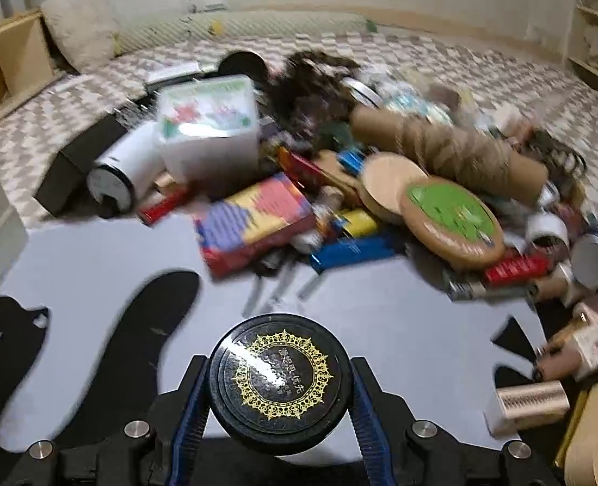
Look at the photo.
Guess how far the white cylinder at (124, 171) is from the lens. Measure in cm. Answer in a sentence.
From the viewpoint of this photo, the white cylinder at (124, 171) is 29.6 centimeters away.
What's nearer the camera in this picture, the round black tin at (281, 383) or the point at (259, 204)? Answer in a sentence.
Comparing the round black tin at (281, 383) with the point at (259, 204), the nearer to the camera is the round black tin at (281, 383).
How far is the round black tin at (281, 383) from the colourful box at (255, 226) in cm? Answer in a sentence.
The vector from the round black tin at (281, 383) to the colourful box at (255, 226) has a length of 16.0 centimeters.
Camera distance of the colourful box at (255, 226) in cm? Answer in a sentence.
The range from the camera to the colourful box at (255, 226) is 24.6 centimeters.
what is distance of the point at (426, 427) to the camera
Measure in cm. Answer in a sentence.
The point at (426, 427) lies at roughly 7.2 centimeters from the camera.
